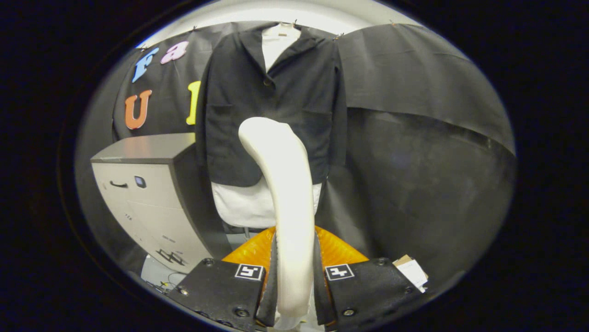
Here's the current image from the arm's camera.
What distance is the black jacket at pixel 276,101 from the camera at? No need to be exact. 0.33 m
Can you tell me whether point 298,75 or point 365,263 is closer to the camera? point 365,263
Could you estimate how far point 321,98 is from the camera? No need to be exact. 0.35 m
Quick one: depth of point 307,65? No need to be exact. 0.30 m
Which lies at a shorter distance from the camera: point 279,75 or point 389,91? point 279,75
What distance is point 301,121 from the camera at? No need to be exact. 0.36 m
